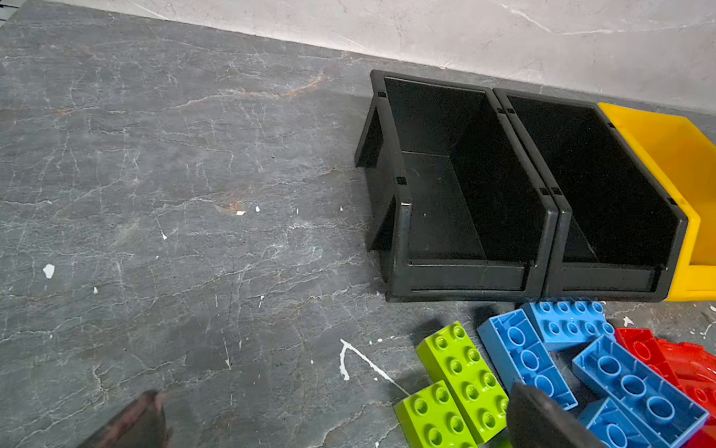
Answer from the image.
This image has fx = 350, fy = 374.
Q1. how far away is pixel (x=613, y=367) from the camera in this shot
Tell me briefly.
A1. Around 26.3cm.

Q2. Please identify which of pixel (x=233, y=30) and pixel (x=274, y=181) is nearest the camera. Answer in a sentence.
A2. Pixel (x=274, y=181) is closest.

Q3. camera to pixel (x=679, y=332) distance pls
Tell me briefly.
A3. Approximately 33.1cm.

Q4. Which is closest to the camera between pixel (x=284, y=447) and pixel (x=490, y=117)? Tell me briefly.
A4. Pixel (x=284, y=447), by the look of it.

